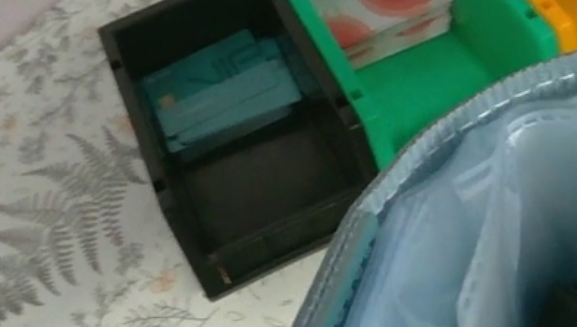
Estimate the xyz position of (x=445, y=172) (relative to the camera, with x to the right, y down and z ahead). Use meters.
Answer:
(0.020, 0.001, 0.083)

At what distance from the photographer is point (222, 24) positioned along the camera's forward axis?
0.438 meters

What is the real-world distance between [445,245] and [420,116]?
1.202 feet

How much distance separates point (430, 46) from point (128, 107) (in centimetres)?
22.0

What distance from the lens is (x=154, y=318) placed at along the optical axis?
405mm

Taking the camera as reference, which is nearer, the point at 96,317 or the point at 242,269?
the point at 242,269

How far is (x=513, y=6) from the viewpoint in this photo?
0.375m

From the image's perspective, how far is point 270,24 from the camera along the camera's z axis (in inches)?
16.89

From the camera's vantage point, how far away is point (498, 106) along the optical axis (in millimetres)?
87

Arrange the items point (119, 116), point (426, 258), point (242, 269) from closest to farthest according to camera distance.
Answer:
point (426, 258) < point (242, 269) < point (119, 116)

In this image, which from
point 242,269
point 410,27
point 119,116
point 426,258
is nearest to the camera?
point 426,258

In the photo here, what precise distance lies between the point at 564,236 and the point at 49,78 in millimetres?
462

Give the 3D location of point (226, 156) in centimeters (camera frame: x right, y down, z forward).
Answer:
(-4.4, -0.6, 44.3)

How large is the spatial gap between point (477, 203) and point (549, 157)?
0.043 ft

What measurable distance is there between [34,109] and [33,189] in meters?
0.068

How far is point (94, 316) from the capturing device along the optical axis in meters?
0.409

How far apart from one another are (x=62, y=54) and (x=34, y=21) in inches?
1.95

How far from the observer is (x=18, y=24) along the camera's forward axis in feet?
1.672

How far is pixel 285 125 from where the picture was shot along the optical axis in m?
0.447

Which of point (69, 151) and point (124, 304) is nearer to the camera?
point (124, 304)

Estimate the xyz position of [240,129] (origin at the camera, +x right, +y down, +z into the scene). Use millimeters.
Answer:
(-34, -24, 435)

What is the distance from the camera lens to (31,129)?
0.470m

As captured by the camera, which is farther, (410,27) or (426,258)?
(410,27)
